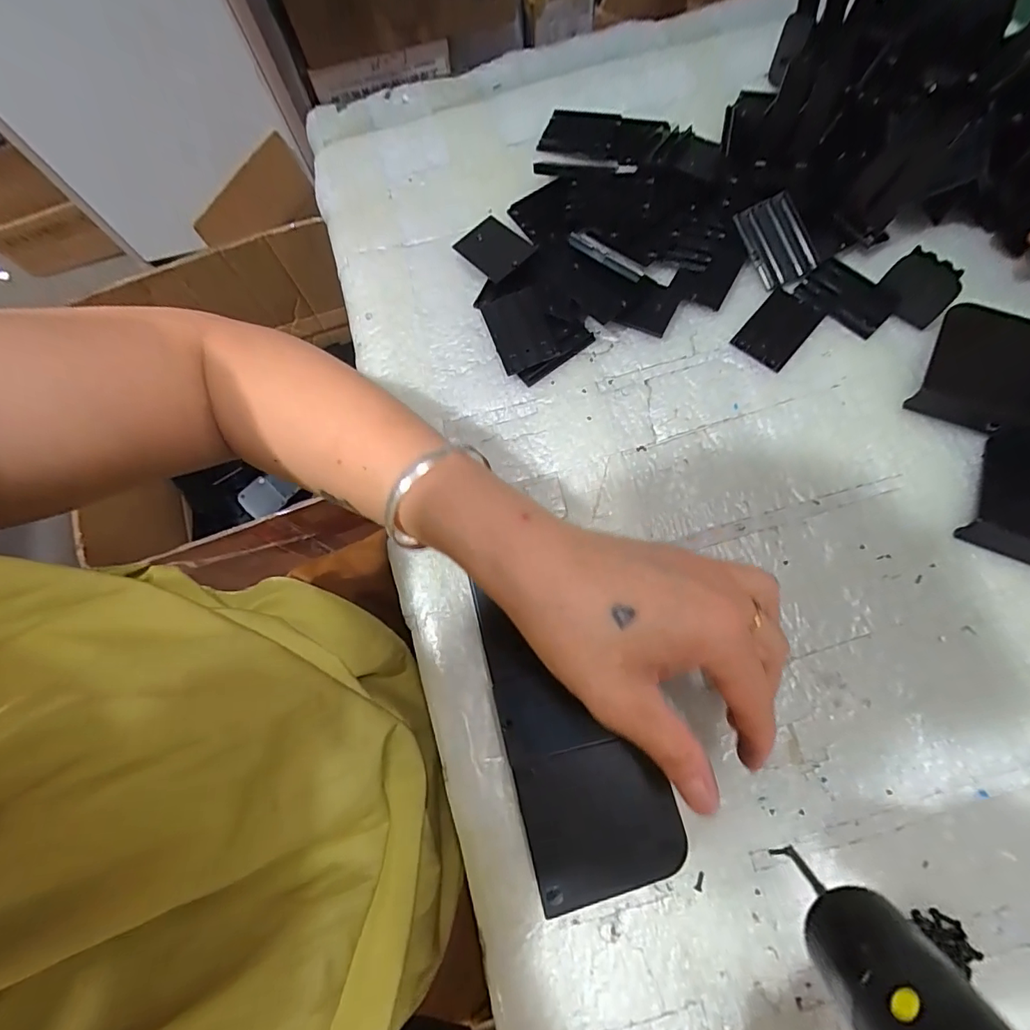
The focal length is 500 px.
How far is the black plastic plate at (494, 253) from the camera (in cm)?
33.7
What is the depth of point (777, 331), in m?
0.312
